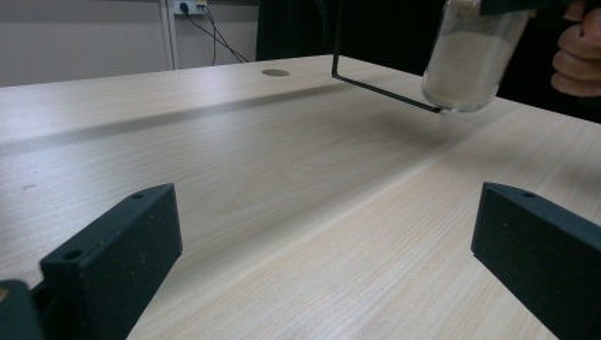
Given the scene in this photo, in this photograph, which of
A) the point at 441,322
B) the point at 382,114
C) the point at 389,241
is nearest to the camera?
the point at 441,322

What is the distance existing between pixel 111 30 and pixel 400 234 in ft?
5.099

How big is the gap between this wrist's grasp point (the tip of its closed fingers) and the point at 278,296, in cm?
7.5

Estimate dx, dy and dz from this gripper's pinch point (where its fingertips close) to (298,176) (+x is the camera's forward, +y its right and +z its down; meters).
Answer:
(0.142, -0.011, -0.001)

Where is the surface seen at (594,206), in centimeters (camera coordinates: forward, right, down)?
(25.8, 25.0, 3.1)

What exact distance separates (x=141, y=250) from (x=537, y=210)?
0.094 m

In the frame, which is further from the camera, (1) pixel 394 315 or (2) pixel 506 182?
(2) pixel 506 182

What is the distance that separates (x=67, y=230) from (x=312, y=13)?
1431 mm

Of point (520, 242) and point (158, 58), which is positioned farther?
point (158, 58)

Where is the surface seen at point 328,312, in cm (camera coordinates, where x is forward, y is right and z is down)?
(15.0, 1.4, 7.0)

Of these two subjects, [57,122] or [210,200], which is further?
[57,122]

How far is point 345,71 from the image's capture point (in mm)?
606

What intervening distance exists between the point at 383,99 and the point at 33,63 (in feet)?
4.620

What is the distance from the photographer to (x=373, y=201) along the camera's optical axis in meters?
0.232

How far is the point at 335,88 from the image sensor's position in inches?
19.42

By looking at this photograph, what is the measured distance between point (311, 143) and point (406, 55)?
0.907 m

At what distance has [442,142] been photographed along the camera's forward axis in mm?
344

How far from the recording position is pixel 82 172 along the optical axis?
0.237 m

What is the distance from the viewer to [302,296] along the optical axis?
6.14 inches

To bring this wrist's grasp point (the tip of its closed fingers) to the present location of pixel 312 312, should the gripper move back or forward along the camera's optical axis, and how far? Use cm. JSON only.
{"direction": "forward", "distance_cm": 3.7}

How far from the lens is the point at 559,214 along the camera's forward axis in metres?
0.071

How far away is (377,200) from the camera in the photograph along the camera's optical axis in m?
0.235

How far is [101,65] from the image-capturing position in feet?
4.421

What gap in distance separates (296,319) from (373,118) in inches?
11.71

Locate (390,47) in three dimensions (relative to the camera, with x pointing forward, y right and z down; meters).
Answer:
(1.105, 0.331, -0.441)

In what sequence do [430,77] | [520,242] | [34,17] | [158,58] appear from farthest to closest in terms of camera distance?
[158,58]
[34,17]
[430,77]
[520,242]

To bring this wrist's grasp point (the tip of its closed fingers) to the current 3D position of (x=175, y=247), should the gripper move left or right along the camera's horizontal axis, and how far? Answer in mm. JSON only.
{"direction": "left", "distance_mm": 45}
